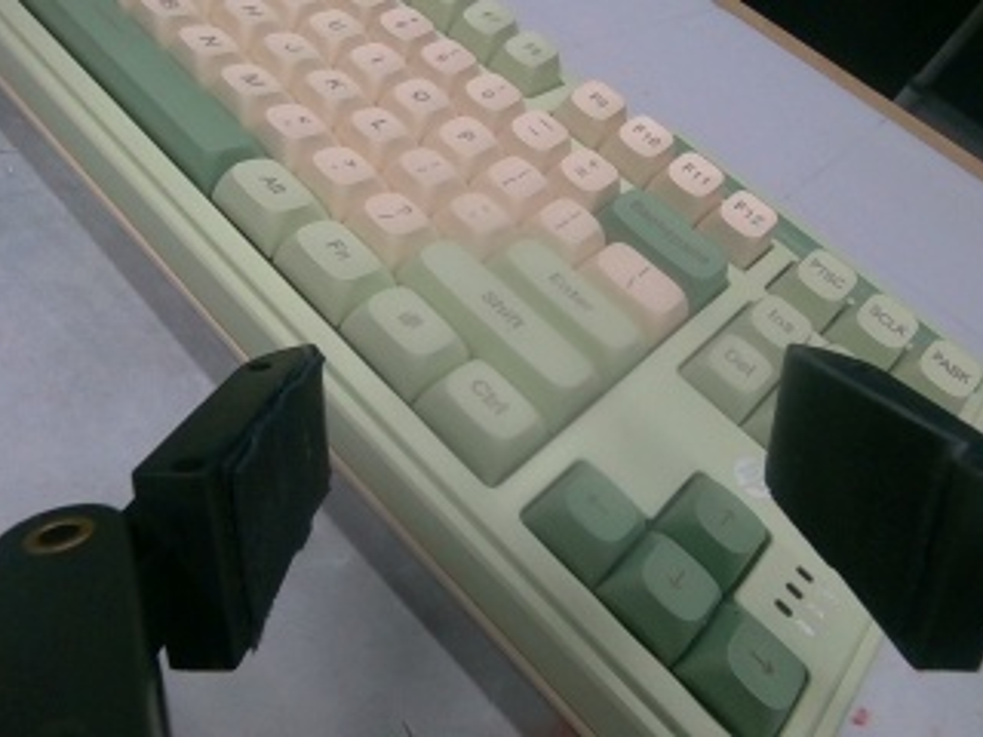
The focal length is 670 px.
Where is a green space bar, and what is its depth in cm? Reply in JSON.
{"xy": [207, 142], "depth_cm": 15.2}
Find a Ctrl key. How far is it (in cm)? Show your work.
Pixel: (471, 406)
Edges: (442, 378), (523, 458)
Size in pixels = sqrt((523 - 442)^2 + (458 - 378)^2) = 114 px
True size ≈ 2.2 cm
Depth = focal length * true size / size in pixels = 670 * 2.2 / 114 = 12.9 cm
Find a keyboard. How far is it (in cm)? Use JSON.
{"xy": [413, 204], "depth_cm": 16.5}
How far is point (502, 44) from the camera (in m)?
0.209
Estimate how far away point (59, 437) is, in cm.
13.1
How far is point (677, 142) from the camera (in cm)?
21.5
